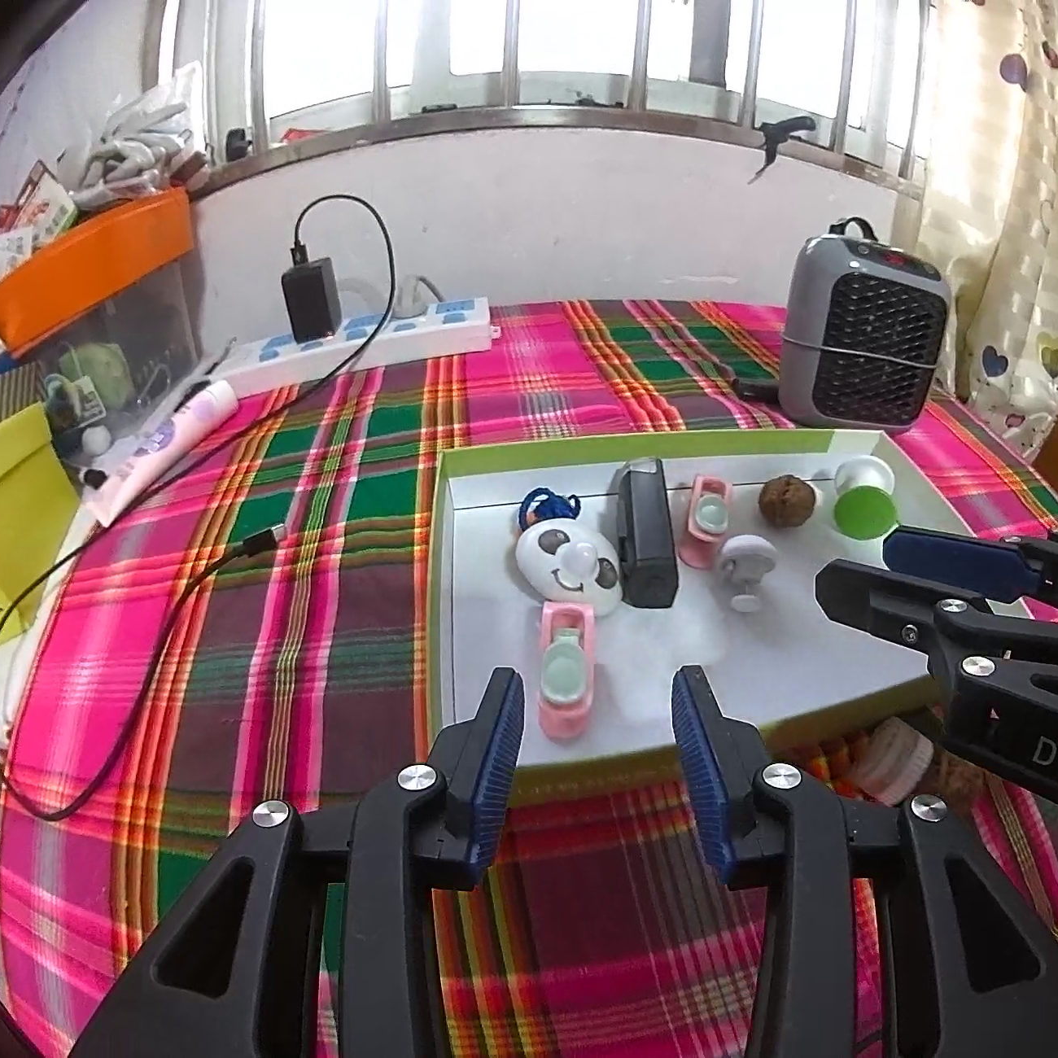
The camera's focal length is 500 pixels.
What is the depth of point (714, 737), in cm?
9.0
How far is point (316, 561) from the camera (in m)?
0.208
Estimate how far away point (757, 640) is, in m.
0.190
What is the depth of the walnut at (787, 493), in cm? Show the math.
True size ≈ 2.6 cm
Endpoints: (787, 474), (787, 529)
Size in pixels = 529 − 474 = 55 px
Depth = focal length × true size ÷ size in pixels = 500 × 2.6 ÷ 55 = 23.6 cm
